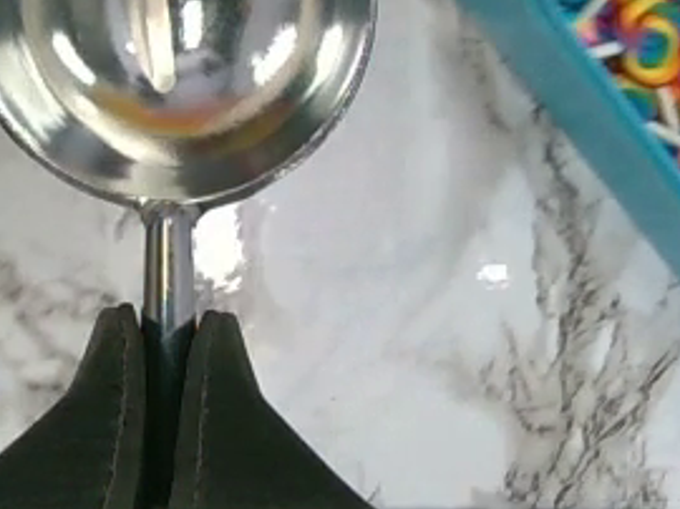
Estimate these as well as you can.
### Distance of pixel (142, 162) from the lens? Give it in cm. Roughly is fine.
approximately 12 cm

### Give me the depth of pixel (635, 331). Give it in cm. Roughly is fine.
approximately 34 cm

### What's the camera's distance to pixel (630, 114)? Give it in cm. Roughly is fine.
approximately 25 cm

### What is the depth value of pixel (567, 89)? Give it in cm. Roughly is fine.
approximately 27 cm

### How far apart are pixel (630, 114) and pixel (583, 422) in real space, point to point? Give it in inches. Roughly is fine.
approximately 5 in

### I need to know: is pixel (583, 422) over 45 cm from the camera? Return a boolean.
false

